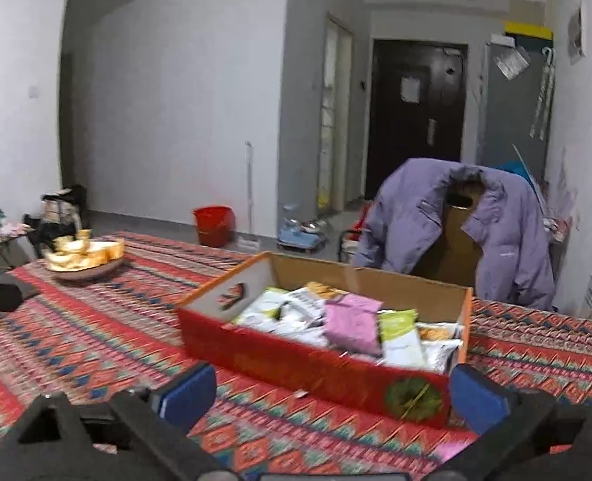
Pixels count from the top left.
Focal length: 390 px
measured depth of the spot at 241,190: 10.3 feet
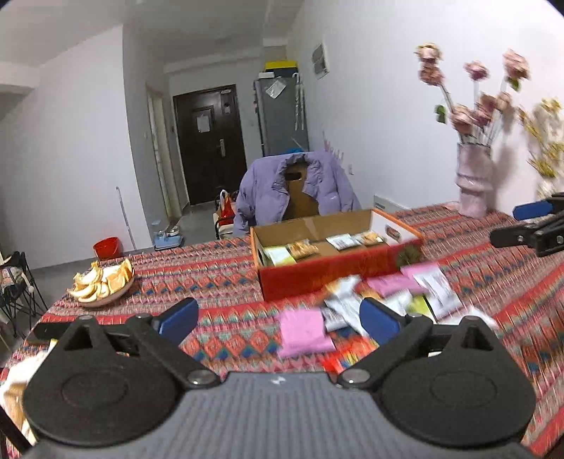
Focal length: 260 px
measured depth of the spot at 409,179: 4.1 feet
